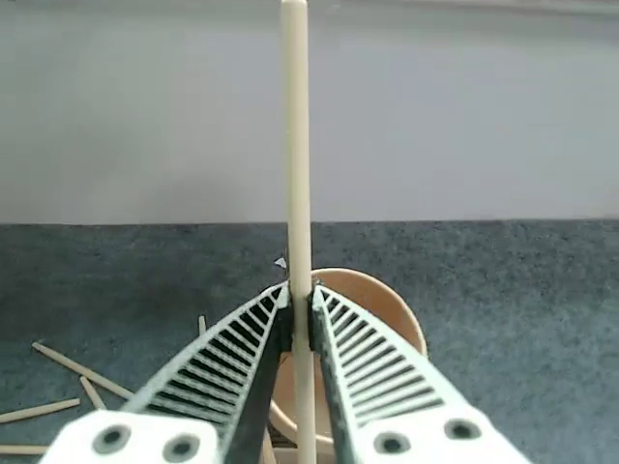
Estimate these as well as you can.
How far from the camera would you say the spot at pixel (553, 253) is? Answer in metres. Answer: 0.466
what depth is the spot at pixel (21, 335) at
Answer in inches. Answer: 13.8
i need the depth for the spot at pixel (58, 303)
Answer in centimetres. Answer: 37.2
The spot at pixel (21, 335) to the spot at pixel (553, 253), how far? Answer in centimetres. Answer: 50.7
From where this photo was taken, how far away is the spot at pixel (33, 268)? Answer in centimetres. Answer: 39.0
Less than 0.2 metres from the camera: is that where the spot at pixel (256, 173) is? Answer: No
